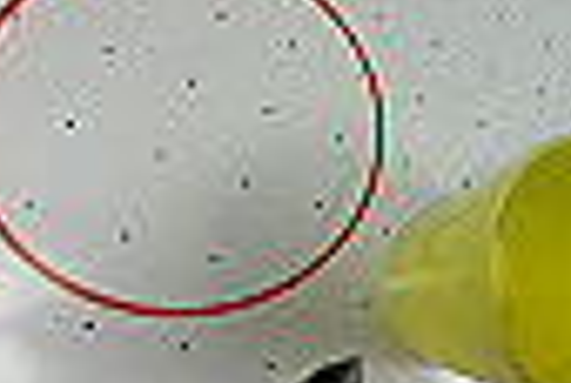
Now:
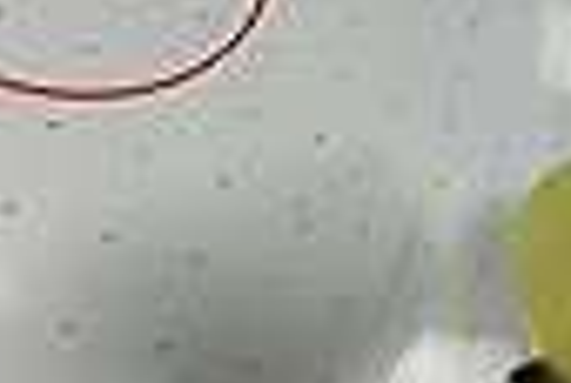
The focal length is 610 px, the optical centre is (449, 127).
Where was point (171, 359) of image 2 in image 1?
out of view
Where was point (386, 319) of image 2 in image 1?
out of view
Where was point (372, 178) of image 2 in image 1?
hidden
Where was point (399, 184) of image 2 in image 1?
hidden
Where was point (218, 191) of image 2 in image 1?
out of view
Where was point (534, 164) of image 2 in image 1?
out of view
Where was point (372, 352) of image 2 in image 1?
out of view
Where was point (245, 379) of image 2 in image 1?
out of view
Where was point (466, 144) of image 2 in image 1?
out of view
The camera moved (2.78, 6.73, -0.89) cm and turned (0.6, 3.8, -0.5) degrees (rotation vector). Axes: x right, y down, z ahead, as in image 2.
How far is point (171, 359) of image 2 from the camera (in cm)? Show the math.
Match in image 1: out of view, so can't triangulate
Estimated depth ~ 17.7 cm
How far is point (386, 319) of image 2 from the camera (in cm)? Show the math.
Match in image 1: out of view, so can't triangulate
Estimated depth ~ 21.4 cm
